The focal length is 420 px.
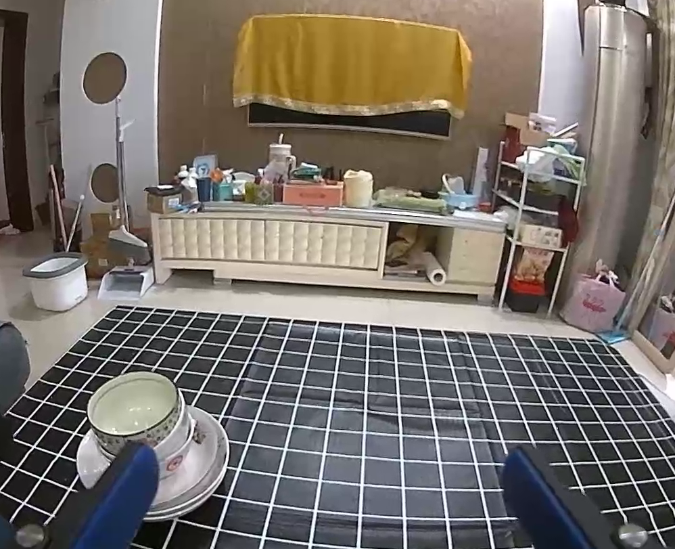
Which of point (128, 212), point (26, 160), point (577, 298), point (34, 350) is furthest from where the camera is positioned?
point (26, 160)

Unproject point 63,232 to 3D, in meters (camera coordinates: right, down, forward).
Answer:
(-1.600, -0.296, 2.044)

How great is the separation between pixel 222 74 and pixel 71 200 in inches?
45.97

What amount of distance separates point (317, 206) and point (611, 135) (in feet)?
5.096

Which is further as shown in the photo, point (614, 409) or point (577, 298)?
point (577, 298)

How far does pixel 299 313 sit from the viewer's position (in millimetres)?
1832

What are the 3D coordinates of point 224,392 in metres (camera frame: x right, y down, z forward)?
(-0.175, 0.180, 0.606)

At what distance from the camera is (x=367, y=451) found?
509 millimetres

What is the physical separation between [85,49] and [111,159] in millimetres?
755

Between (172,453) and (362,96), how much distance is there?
1.975 m

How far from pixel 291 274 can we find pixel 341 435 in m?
1.527

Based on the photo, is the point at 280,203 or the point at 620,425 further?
the point at 280,203

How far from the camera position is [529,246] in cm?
190.6

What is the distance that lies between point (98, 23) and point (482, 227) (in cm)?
248.2

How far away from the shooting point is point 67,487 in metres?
0.384

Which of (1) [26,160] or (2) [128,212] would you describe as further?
(1) [26,160]

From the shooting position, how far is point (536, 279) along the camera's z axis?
6.457 feet

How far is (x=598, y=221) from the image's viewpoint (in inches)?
71.20

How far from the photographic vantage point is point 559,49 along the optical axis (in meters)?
1.882

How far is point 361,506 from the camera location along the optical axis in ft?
1.382

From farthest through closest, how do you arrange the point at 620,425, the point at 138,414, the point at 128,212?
the point at 128,212 → the point at 620,425 → the point at 138,414

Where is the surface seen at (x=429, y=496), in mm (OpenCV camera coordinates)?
(113, 264, 437)

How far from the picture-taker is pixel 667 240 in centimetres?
169.5
